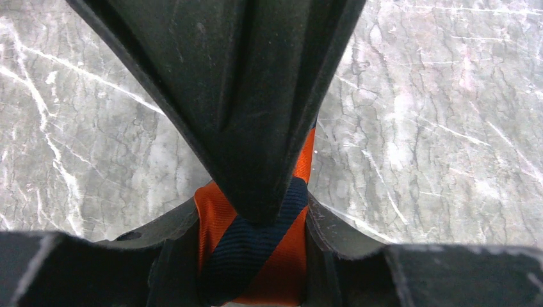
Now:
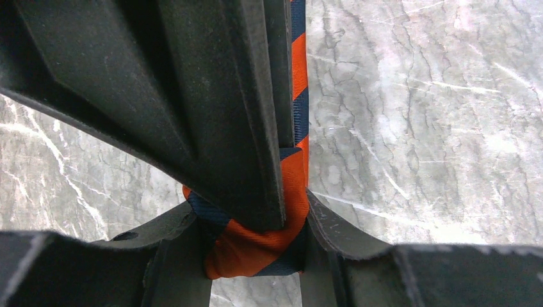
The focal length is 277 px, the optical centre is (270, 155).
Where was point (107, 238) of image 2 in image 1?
[78, 212]
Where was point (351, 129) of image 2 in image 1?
[364, 150]
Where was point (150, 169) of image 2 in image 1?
[152, 146]
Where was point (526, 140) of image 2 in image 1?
[507, 190]
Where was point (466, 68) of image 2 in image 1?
[465, 120]
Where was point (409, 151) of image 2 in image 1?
[412, 180]
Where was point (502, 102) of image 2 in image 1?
[491, 155]
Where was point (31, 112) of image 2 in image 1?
[22, 57]
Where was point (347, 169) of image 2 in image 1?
[355, 186]
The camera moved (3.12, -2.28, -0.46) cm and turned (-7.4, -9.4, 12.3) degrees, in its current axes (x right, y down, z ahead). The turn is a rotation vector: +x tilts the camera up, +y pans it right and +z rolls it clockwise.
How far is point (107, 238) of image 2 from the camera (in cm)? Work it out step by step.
Match in image 1: (78, 212)
Lens distortion: small
With the camera's turn undone = (78, 212) rotated by (7.4, 9.4, -12.3) degrees = (153, 203)
Shift in x = 153 - 107 = 46 px
Pixels from centre = 153 - 270 = -117 px
Depth = (focal length * move right - pixels from centre * move ahead) / shift = (277 * 3.12 - (-117) * (-0.46)) / 46 = (864.24 - 53.82) / 46 = 810.42 / 46 = 17.6 cm
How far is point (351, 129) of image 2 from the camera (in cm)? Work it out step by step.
Match in image 1: (364, 150)
Lens distortion: small
With the camera's turn undone = (364, 150) rotated by (7.4, 9.4, -12.3) degrees = (412, 85)
Shift in x = 412 - 351 = 61 px
Pixels from centre = 412 - 270 = 142 px
Depth = (focal length * move right - pixels from centre * move ahead) / shift = (277 * 3.12 - 142 * (-0.46)) / 61 = (864.24 - (-65.32)) / 61 = 929.56 / 61 = 15.2 cm
